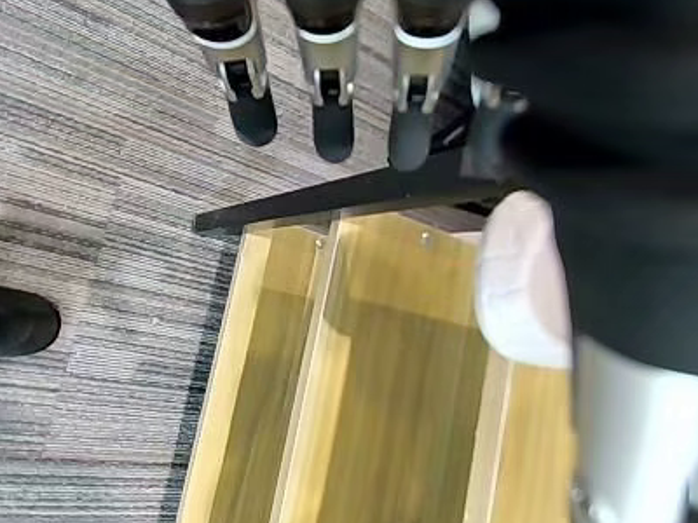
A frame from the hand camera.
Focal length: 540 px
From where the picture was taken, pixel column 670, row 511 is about 2.6 inches away.
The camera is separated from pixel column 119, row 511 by 24.3 inches.
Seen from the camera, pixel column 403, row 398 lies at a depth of 17.3 inches.
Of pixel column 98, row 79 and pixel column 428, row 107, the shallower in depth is pixel column 428, row 107.
